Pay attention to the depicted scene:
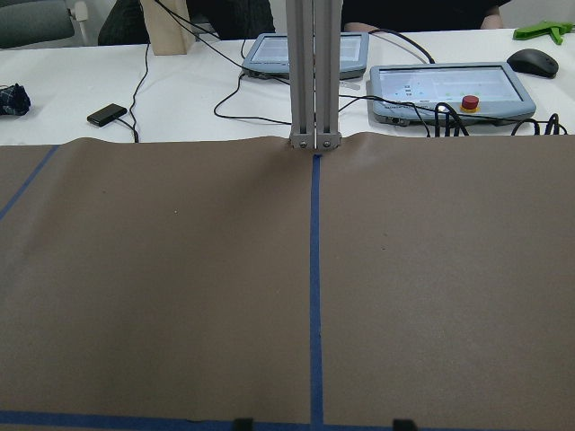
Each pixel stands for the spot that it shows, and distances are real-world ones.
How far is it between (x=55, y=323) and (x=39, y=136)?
61.4 cm

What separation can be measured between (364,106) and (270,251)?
0.527m

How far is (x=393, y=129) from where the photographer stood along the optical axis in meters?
0.797

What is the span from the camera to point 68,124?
2.950ft

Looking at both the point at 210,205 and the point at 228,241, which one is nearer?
the point at 228,241

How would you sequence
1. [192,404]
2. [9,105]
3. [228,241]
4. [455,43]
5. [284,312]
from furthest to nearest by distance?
[455,43] → [9,105] → [228,241] → [284,312] → [192,404]

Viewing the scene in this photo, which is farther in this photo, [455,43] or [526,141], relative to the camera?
[455,43]

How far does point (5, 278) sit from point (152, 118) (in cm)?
52.7

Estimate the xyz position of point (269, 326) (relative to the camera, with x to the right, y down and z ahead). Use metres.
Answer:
(-0.017, 0.104, 0.384)

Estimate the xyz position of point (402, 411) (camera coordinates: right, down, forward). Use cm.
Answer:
(8.9, 15.4, 32.1)

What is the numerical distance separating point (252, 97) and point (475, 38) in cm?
63.5

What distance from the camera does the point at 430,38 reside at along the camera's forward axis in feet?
3.678

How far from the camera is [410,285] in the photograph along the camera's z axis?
408 millimetres

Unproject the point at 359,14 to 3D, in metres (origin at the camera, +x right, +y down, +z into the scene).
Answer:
(0.235, -0.650, 1.350)

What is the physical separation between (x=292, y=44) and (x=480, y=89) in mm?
521

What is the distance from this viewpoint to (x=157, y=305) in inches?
16.11

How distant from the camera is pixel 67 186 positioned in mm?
562

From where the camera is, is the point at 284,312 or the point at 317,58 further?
the point at 317,58

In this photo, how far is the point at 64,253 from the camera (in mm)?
470

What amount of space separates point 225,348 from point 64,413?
13.7 centimetres

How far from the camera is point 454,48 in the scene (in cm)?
105.9

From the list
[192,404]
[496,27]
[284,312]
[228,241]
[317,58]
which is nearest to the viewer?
[192,404]

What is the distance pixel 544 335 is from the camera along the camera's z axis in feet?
1.182
